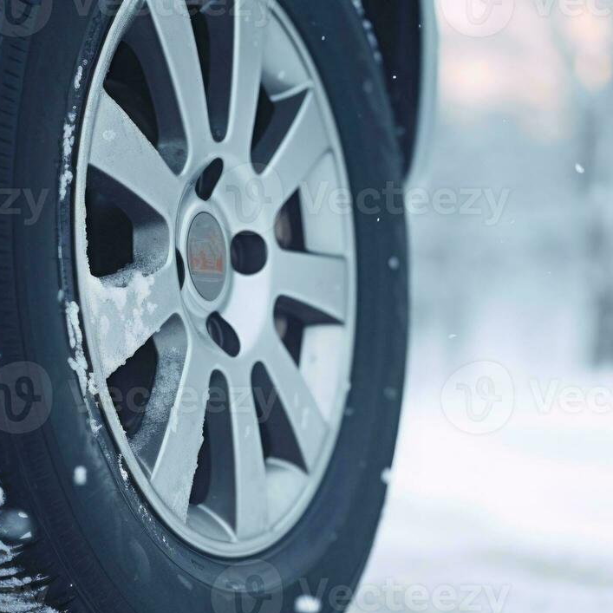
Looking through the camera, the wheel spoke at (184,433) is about 108.3 cm away.
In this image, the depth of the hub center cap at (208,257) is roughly 113.0 cm.
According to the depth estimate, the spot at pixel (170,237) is 107.9 cm from the camera.
